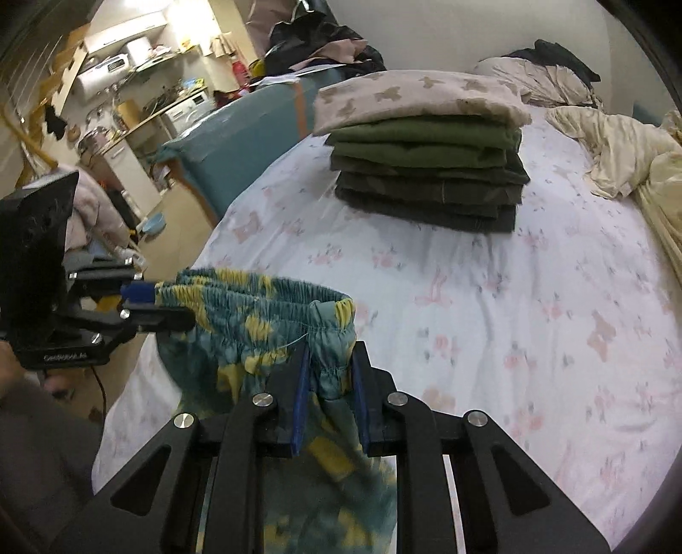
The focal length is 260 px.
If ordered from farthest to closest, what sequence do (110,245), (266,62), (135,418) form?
1. (110,245)
2. (266,62)
3. (135,418)

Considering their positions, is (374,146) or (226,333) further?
(374,146)

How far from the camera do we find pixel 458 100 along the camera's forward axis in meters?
0.229

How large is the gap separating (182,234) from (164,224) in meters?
0.378

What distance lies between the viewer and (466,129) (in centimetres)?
24.3

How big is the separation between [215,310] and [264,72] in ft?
3.322

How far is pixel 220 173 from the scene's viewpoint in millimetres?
459

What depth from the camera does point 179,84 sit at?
6.188 feet

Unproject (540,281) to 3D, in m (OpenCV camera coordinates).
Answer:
(0.269, -0.004, 0.258)

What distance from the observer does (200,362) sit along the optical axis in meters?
0.161

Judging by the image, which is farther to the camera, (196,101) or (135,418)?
(196,101)

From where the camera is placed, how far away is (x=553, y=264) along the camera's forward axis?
0.860 feet

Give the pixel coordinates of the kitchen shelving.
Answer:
(154, 62)

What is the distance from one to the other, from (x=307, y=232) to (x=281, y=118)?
1.299 feet

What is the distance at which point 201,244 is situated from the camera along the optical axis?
1.370m

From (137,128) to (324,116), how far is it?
2450 mm

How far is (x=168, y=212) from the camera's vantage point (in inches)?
73.46

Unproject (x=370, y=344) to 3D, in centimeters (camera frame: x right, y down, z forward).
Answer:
(4.4, 6.9, 28.9)
